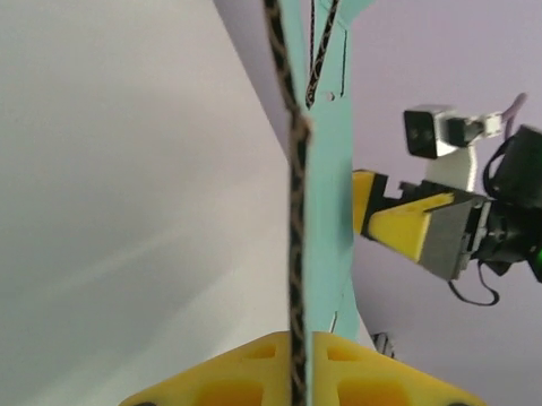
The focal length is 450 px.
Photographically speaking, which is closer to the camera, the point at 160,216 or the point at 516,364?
the point at 160,216

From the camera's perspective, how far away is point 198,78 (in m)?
0.610

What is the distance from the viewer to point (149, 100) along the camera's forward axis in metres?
0.481

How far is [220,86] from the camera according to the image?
2.182 feet

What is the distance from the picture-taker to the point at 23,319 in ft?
0.871

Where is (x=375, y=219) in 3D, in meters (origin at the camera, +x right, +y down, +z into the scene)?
(0.064, 0.010, 0.270)

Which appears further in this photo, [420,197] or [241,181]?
[241,181]

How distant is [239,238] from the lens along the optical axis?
1.767 ft

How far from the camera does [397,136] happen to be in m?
0.744

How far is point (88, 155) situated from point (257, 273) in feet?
0.830

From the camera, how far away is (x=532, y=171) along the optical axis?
0.323 metres

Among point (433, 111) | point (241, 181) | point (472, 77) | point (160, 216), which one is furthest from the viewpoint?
point (472, 77)

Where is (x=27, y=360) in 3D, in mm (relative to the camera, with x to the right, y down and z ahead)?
(-140, 90, 259)

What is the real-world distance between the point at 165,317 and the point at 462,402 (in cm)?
33.9

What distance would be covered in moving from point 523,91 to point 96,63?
62.0 cm

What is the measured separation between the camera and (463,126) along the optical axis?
1.055 feet

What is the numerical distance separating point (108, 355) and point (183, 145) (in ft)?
0.861
